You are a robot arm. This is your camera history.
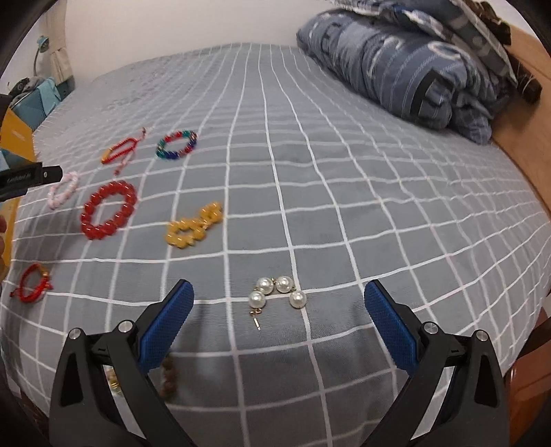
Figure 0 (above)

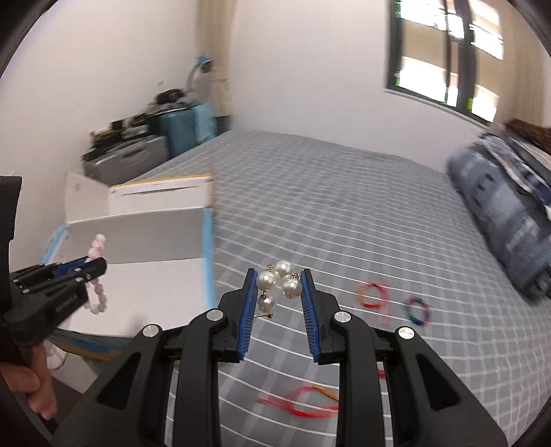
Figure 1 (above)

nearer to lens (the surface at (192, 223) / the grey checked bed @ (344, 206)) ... The surface at (192, 223).
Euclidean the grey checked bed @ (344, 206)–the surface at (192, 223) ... 18.9 inches.
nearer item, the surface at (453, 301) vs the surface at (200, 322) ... The surface at (200, 322).
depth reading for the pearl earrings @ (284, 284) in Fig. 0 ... 5.5 inches.
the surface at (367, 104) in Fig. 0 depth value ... 17.5 inches.
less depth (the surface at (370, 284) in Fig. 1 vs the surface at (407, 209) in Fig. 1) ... The surface at (370, 284) in Fig. 1.
